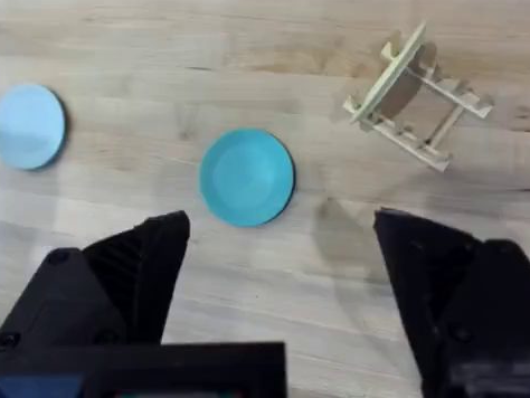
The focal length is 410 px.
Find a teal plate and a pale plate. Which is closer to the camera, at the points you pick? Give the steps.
Teal plate: pixel (246, 178), depth ≈ 48.0 cm
Pale plate: pixel (29, 128), depth ≈ 55.1 cm
Comparison: 48.0 < 55.1
Closer to the camera: teal plate
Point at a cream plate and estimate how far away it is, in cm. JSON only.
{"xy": [390, 77], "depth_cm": 34.7}
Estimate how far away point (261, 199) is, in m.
0.474
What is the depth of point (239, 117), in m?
0.487
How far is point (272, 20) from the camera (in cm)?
47.9
